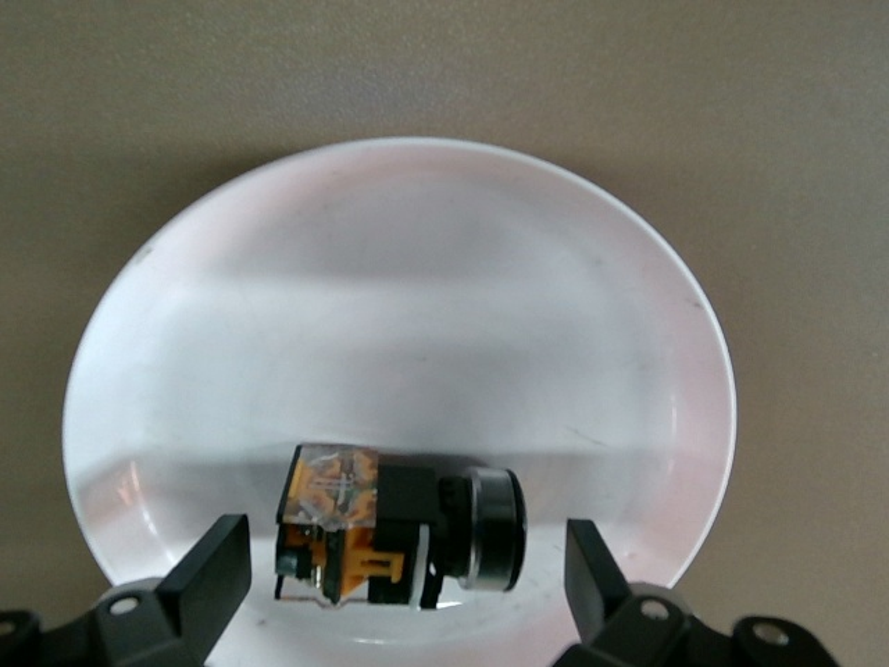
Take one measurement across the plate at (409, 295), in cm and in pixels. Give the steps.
Physical size: about 17.7 cm
Edges: (65, 402), (734, 402)
Size in pixels = 734 - 65 = 669 px
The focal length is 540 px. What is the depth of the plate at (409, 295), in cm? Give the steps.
Depth = focal length * physical size / size in pixels = 540 * 17.7 / 669 = 14.3 cm
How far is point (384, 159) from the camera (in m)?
0.129
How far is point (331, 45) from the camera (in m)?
0.130
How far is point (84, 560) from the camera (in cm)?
17.4
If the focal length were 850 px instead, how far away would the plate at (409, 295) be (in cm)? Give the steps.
Depth = focal length * physical size / size in pixels = 850 * 17.7 / 669 = 22.5 cm
